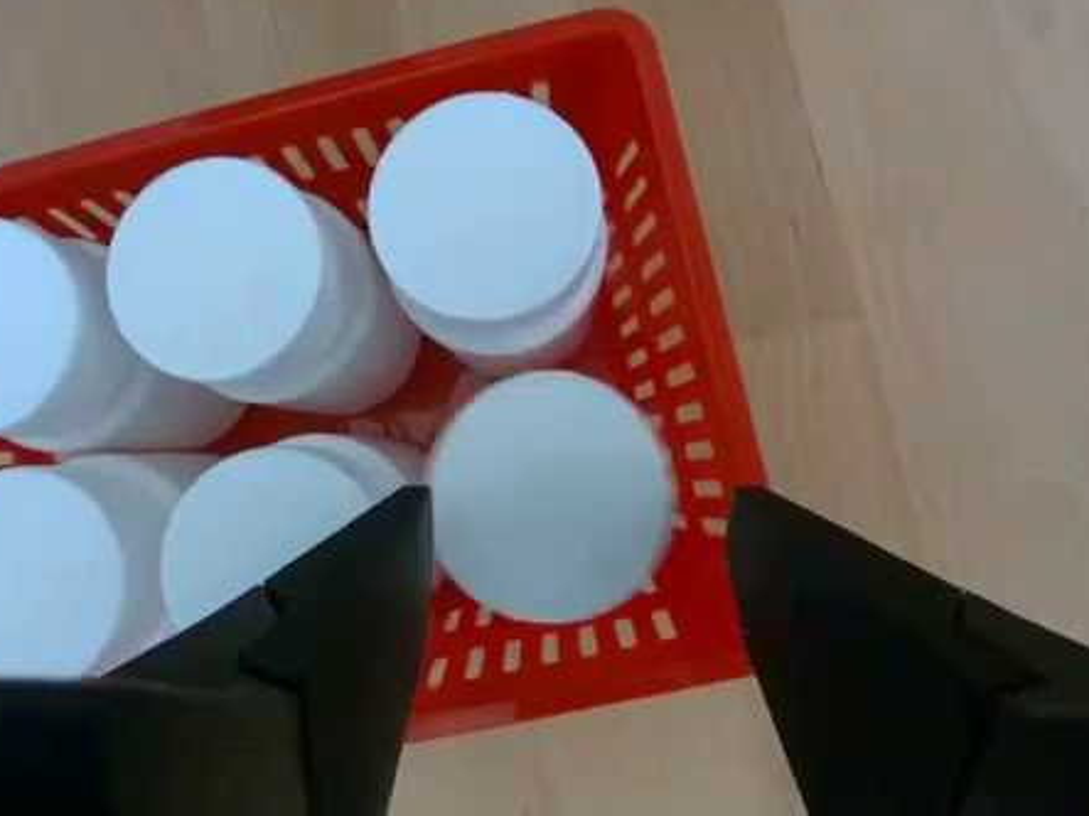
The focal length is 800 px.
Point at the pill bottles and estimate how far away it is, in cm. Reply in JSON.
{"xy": [222, 276], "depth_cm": 11.9}
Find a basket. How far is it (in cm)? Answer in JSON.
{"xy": [687, 251], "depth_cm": 12.5}
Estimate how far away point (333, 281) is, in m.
0.120
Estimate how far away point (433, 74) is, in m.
0.135
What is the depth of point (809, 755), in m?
0.077
